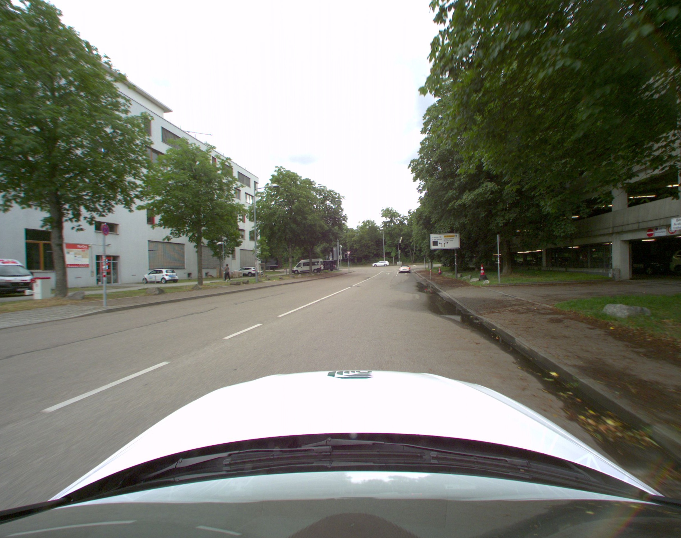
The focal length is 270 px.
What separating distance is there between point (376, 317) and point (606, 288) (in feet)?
36.4

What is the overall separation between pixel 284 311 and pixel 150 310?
15.5ft

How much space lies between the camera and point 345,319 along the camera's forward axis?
8042 mm

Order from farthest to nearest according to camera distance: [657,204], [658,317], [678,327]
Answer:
1. [657,204]
2. [658,317]
3. [678,327]

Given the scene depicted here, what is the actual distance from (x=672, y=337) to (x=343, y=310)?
760cm

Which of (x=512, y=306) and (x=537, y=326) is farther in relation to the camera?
(x=512, y=306)

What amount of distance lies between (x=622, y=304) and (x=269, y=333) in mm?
8357

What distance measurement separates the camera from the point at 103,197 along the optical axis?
11.8 meters

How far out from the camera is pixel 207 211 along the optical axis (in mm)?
19714

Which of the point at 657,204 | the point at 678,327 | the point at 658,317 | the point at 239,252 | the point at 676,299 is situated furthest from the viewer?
the point at 239,252

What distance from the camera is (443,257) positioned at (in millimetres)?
30628

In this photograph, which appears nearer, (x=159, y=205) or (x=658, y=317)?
(x=658, y=317)

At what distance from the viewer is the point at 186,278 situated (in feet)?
127

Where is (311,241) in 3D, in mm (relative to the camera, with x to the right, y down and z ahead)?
(-4138, -3941, 39795)

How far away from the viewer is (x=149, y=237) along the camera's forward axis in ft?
108

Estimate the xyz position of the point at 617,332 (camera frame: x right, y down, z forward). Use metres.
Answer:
(5.54, 1.25, 5.32)

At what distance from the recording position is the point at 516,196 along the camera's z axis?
1683cm

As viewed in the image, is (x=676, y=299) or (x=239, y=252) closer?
(x=676, y=299)

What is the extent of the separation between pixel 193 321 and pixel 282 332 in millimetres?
2929

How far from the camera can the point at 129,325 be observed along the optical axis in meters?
7.16

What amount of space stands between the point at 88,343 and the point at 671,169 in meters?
14.0

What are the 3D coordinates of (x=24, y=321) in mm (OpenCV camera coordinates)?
(-8753, 1435, 7763)

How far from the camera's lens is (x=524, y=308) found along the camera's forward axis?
8.60 metres
